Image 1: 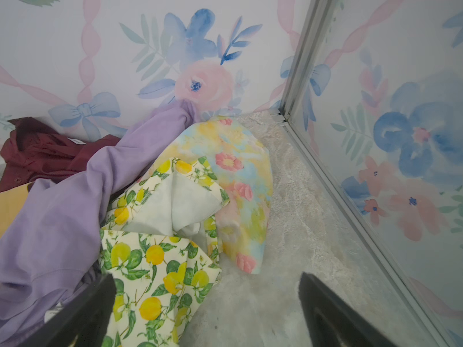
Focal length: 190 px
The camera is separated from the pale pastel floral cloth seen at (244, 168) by 13.8 in.
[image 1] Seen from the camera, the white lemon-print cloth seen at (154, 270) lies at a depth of 8.9 in.
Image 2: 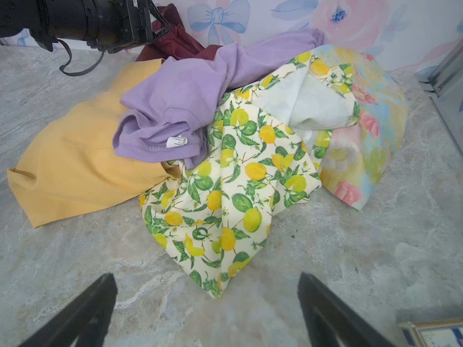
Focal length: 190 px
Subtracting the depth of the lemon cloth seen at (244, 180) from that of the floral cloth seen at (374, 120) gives 3.4 in.
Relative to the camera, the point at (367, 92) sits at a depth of 13.6 in.
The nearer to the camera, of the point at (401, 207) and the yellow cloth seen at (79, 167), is the yellow cloth seen at (79, 167).
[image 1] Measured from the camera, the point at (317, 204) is 15.5 in away.
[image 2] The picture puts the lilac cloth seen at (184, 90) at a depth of 10.5 in.
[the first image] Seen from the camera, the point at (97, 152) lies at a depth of 12.1 in.
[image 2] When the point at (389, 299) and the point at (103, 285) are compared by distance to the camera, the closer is the point at (103, 285).
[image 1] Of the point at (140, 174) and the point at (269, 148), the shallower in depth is the point at (140, 174).
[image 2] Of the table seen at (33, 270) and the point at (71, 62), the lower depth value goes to the table seen at (33, 270).
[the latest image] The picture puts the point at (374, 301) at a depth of 9.6 in.
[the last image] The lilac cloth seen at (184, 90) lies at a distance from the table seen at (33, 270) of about 12.0 in.
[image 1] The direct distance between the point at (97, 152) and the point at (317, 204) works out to 16.1 in.
